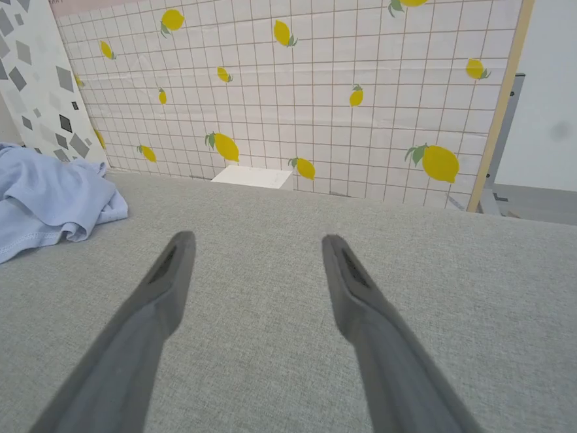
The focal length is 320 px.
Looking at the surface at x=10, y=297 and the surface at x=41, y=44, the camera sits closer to the surface at x=10, y=297.
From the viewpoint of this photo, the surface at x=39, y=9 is 92.9 centimetres away.
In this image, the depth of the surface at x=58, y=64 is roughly 103.0 centimetres.
